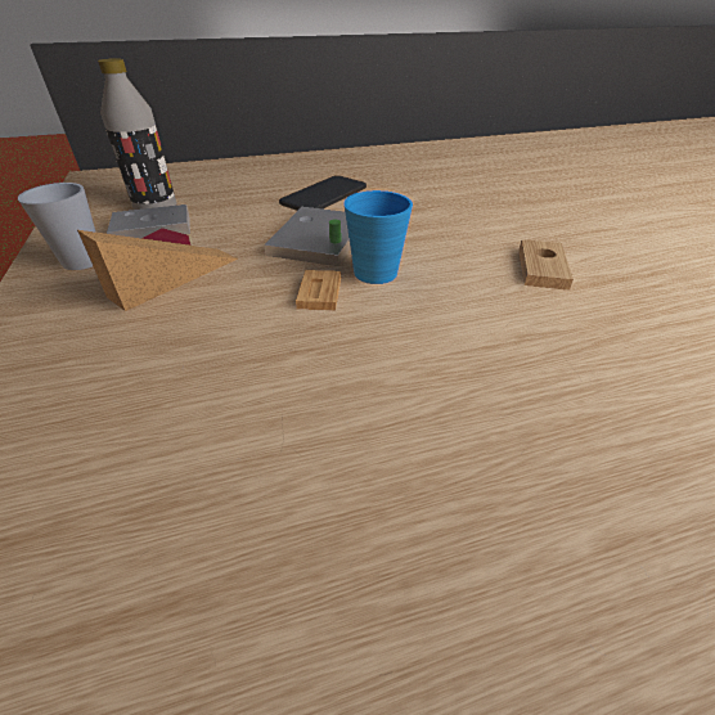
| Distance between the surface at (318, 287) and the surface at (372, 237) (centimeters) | 8 |
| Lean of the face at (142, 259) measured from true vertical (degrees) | 0 |
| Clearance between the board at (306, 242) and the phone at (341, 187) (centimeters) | 1 |
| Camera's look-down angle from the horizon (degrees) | 41 |
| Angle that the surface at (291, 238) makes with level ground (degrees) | 0 |
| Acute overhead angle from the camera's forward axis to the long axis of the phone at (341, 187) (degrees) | 37 |
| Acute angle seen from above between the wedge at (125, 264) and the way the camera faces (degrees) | 40 |
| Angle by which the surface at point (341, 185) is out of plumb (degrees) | 90 |
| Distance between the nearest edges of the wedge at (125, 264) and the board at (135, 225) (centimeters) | 7 |
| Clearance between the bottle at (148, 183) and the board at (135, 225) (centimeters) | 2 |
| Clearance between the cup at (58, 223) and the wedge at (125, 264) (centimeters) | 7 |
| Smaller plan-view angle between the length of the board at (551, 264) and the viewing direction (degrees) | 12 |
